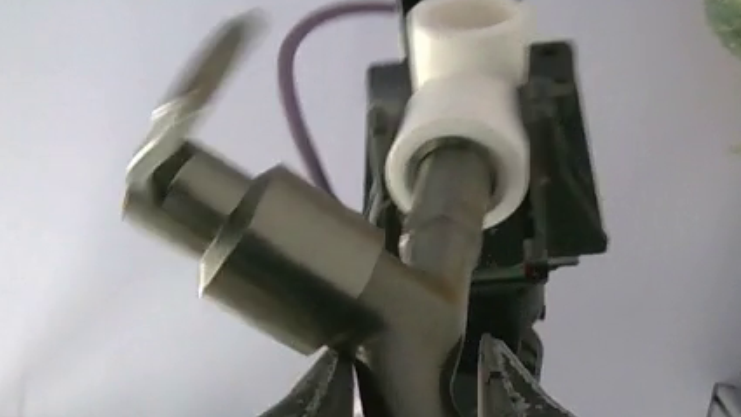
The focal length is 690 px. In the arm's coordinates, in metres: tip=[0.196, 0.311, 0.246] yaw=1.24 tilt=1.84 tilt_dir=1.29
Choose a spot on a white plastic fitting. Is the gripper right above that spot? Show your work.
White plastic fitting: pixel (468, 34)
Going straight down, the gripper lands: right of the image
Offset right in the image ≈ 0.083 m (measured parallel to the ground, though from here the point appears left of the landing spot)
Offset up in the image ≈ -0.024 m
Image right, in the arm's axes = (cos(yaw), sin(yaw)) = (cos(1.24), sin(1.24)) = (0.325, 0.946)
Image up, in the arm's axes = (-sin(yaw), cos(yaw)) = (-0.946, 0.325)
Move = offset right × image right + offset up × image up = 0.083 × (0.325, 0.946) + (-0.024) × (-0.946, 0.325) = (0.050, 0.071) m
Target = tip + move = (0.196, 0.311) + (0.050, 0.071) = (0.246, 0.382) m
Length of the move = √(0.050² + 0.071²) = 0.087 m
Lined up (within 0.02 m)? 0.087 ≥ 0.02, so no
